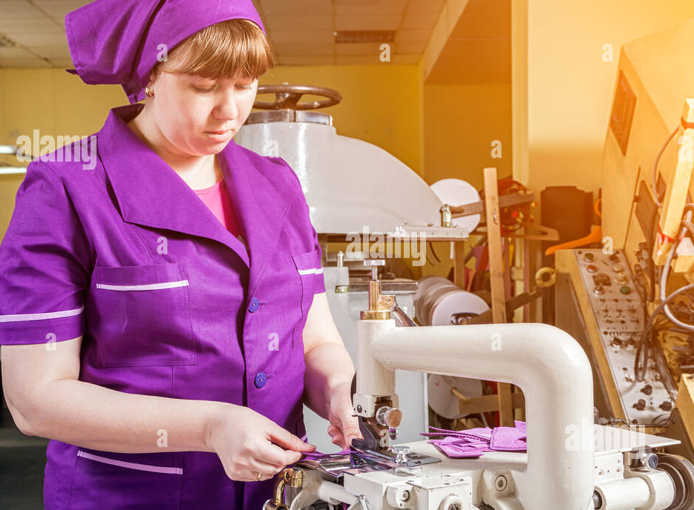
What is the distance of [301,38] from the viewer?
24.0ft

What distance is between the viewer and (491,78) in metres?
7.55

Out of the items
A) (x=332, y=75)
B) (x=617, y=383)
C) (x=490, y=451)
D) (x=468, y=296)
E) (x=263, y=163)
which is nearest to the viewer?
(x=490, y=451)

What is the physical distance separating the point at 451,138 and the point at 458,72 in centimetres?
72

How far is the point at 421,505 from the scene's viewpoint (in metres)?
0.72

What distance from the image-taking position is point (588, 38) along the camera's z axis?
11.8ft

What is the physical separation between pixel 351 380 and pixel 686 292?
1.23 meters

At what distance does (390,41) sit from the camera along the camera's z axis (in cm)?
748

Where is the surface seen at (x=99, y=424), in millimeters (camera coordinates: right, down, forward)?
(-307, 212, 929)

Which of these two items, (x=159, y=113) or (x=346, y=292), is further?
(x=346, y=292)

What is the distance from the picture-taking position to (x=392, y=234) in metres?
2.38

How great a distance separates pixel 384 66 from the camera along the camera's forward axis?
8445mm

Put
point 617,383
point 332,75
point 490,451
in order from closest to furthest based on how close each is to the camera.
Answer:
1. point 490,451
2. point 617,383
3. point 332,75

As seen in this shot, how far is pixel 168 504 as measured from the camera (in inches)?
40.5

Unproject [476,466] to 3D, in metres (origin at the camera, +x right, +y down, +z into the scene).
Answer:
(0.15, 0.24, 0.82)

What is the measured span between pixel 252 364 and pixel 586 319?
1.51m

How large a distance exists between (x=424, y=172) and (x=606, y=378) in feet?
18.7

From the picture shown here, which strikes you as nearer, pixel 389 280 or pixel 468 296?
pixel 389 280

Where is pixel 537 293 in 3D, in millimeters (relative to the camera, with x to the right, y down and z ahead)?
(796, 162, 3034)

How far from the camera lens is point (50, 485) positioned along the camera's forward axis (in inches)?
42.7

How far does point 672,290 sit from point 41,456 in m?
3.85

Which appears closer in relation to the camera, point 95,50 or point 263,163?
point 95,50

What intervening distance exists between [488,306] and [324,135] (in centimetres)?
155
